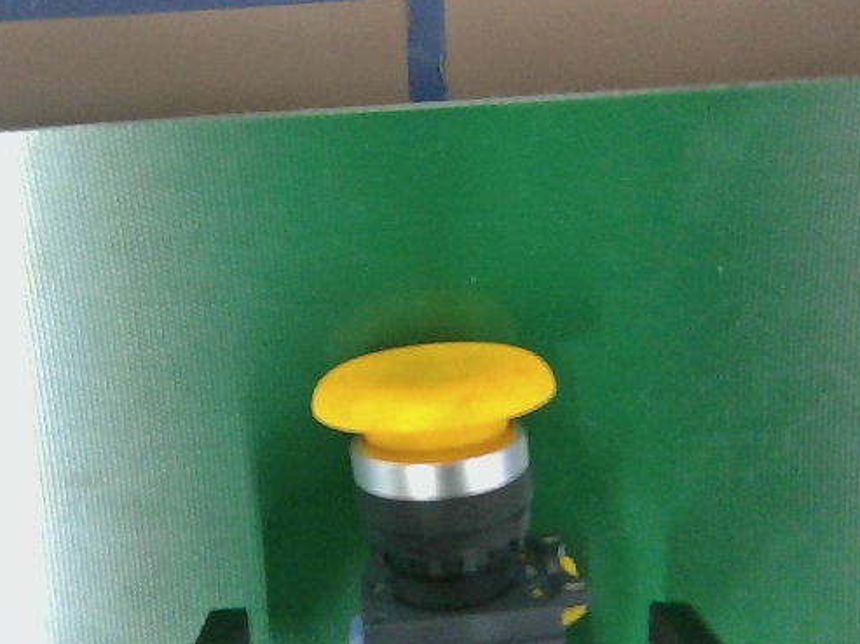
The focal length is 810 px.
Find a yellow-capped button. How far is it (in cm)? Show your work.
Position in the image: (426, 400)
Opposite edges: (313, 413), (554, 390)
Apparent size = √((554 − 313)² + (413 − 390)²) = 242 px
Real size ≈ 4.3 cm
Depth = focal length × real size ÷ apparent size = 810 × 4.3 ÷ 242 = 14.4 cm
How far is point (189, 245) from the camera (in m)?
0.147
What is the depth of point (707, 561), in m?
0.155
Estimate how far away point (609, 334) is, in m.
0.150
